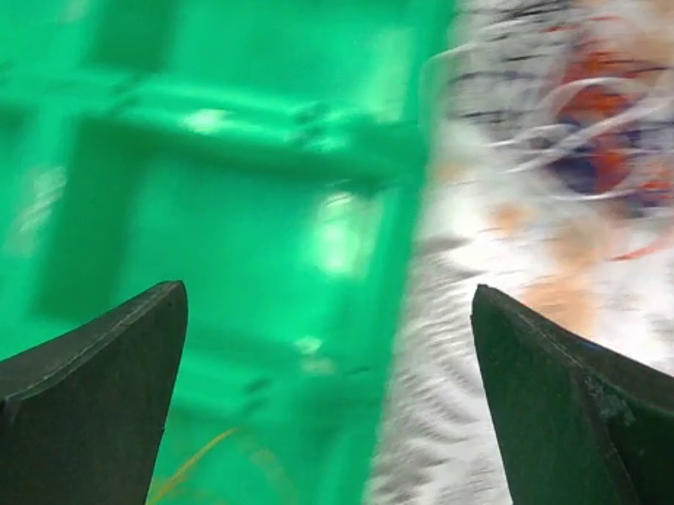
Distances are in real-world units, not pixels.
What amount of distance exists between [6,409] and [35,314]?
222 millimetres

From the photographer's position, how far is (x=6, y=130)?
35.4cm

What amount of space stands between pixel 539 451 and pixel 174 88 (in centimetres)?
22.2

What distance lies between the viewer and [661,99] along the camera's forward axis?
310 mm

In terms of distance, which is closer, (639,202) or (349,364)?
(349,364)

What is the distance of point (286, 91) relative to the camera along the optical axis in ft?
1.09

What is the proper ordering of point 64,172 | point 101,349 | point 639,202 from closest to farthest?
point 101,349 < point 64,172 < point 639,202

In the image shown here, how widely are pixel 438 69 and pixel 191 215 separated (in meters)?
0.16

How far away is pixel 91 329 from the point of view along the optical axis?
107 mm

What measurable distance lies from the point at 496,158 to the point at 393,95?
0.225 ft

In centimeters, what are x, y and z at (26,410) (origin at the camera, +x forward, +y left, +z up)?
(7.3, 4.0, -2.0)

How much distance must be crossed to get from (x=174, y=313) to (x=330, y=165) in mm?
164

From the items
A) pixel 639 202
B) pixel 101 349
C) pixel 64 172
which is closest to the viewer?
pixel 101 349

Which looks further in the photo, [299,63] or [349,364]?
[299,63]

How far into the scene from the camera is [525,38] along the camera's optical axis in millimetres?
320

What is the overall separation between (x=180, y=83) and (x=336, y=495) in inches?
8.20

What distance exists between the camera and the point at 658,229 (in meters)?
0.31

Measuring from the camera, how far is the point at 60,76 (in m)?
0.27

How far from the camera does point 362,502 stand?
29.0cm

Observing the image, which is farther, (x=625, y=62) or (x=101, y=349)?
(x=625, y=62)

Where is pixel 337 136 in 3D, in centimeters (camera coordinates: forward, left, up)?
(25.0, 0.0, 5.1)

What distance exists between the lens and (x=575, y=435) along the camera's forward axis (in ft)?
0.29

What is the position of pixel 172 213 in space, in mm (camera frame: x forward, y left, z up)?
(337, 97, 23)
